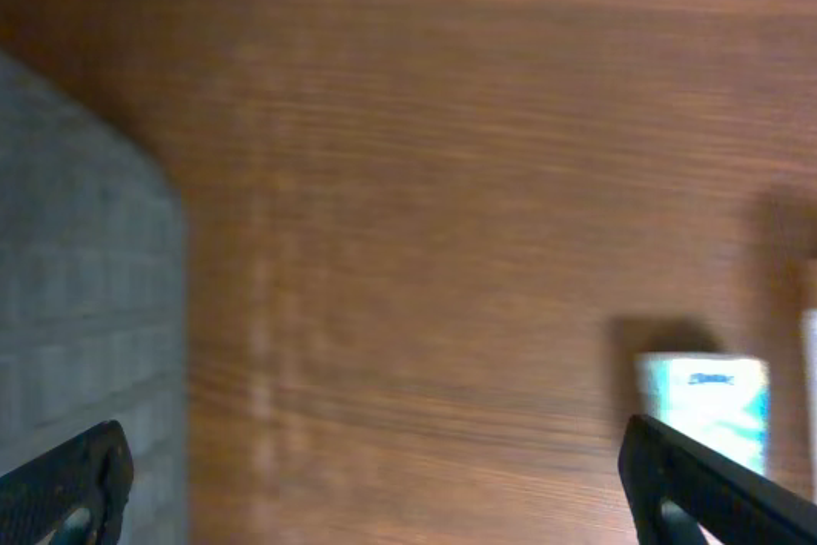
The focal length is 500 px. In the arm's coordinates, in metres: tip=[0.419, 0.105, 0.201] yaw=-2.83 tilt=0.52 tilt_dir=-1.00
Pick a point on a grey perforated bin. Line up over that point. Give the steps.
Grey perforated bin: at (34, 223)
Going straight down, the gripper lands at: (428, 341)
Gap right in the picture ≈ -0.149 m
Gap up in the picture ≈ 0.055 m
Picture right, in the arm's axes = (cos(yaw), sin(yaw)) = (cos(-2.83), sin(-2.83)) = (-0.952, -0.307)
Picture up, in the arm's axes = (-sin(yaw), cos(yaw)) = (0.307, -0.952)
Move = gap right × picture right + gap up × picture up = -0.149 × (-0.952, -0.307) + 0.055 × (0.307, -0.952) = (0.159, -0.007) m
New position = tip + move = (0.419, 0.105) + (0.159, -0.007) = (0.578, 0.098) m
Length of the move = √(0.159² + (-0.007)²) = 0.159 m
Lined up to begin with (within 0.02 m)? 0.159 ≥ 0.02, so no
